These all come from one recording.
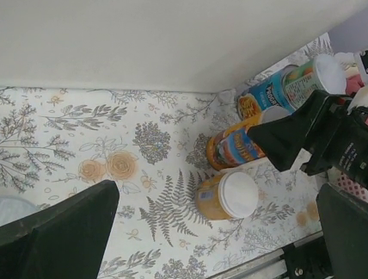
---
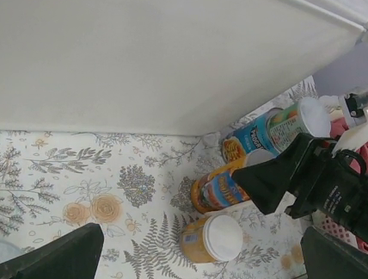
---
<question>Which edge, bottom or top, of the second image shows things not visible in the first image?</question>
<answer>top</answer>
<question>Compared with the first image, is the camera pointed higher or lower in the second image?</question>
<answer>higher</answer>
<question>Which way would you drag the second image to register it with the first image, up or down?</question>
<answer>up</answer>
